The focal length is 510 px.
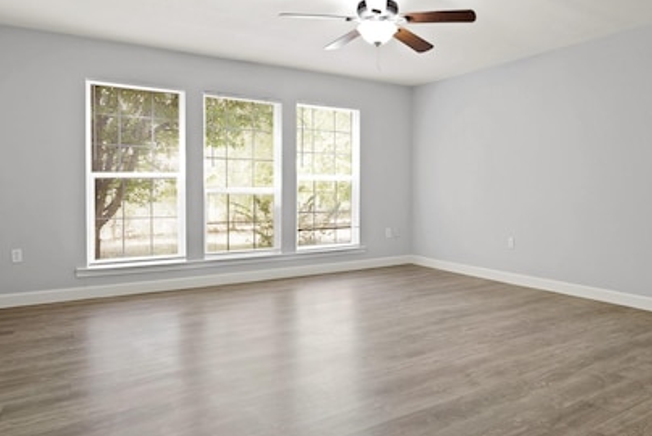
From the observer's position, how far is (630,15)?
12.7 ft

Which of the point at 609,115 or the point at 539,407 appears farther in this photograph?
the point at 609,115

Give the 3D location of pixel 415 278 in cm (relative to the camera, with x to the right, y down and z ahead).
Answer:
(106, 70, 587)

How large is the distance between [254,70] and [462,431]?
15.2 feet

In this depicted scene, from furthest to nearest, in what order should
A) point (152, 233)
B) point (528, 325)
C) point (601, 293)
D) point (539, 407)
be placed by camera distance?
point (152, 233) > point (601, 293) > point (528, 325) > point (539, 407)

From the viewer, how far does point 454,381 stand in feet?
9.07

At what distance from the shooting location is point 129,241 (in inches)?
212

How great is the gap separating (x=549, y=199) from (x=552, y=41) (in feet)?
5.20

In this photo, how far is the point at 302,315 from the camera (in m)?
4.28

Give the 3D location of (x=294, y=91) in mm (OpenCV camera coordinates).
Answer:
(-355, -1510, 6019)

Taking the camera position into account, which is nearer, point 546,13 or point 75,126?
point 546,13

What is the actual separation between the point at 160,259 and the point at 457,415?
153 inches

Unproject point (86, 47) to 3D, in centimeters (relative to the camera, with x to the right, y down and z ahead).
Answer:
(-224, -162, 496)

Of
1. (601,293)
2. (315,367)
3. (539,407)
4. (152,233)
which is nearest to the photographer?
(539,407)

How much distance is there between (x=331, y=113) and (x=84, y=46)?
2809 mm

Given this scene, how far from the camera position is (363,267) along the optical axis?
6.59 meters

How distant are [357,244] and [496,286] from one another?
1972 mm

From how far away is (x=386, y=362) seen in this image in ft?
10.2

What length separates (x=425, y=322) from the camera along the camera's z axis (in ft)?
13.1

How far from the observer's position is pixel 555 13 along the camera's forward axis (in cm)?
388

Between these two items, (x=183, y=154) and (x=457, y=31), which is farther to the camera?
(x=183, y=154)

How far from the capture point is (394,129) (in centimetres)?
682

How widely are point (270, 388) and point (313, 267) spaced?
347 cm
